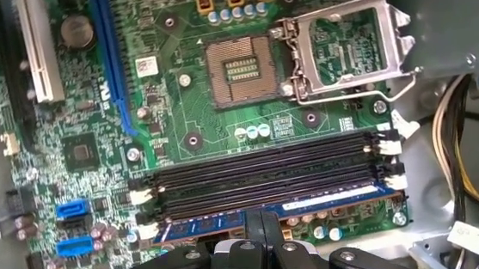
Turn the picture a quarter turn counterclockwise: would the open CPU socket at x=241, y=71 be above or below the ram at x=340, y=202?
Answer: below
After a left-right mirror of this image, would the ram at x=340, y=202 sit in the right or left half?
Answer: left
